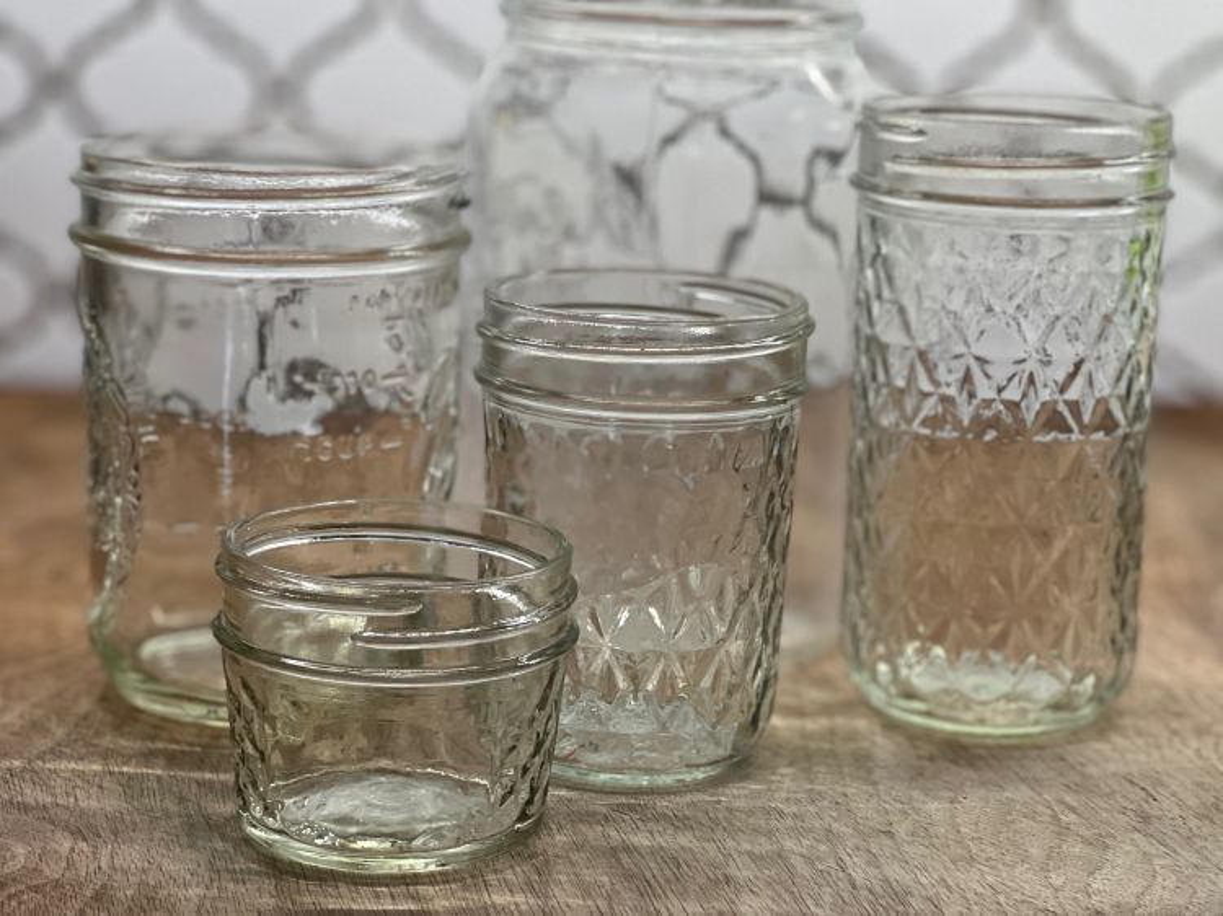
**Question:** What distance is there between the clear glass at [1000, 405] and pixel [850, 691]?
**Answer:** 7.9 centimetres or so.

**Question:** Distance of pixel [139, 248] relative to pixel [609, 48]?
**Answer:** ~12.1 centimetres

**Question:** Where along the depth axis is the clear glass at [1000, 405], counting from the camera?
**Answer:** Somewhere near 64.9 centimetres.

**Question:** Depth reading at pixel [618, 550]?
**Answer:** About 62.0 centimetres.

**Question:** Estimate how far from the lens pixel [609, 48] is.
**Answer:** Looks like 69.5 centimetres.

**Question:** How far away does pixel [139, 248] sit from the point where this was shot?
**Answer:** Estimated at 64.2 centimetres.

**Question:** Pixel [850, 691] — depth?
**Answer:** Close to 68.8 centimetres.

